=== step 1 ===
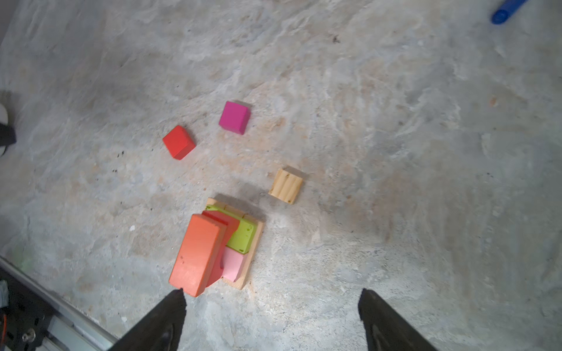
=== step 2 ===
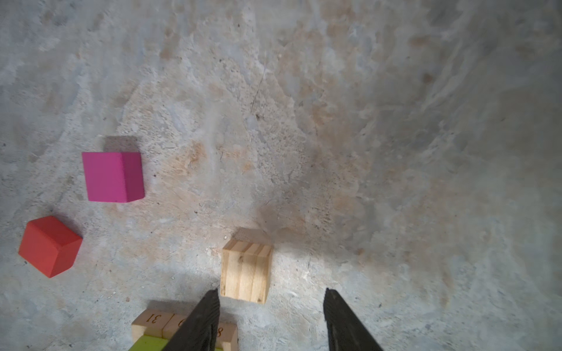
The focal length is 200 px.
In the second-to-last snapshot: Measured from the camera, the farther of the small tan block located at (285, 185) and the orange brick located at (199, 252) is the small tan block.
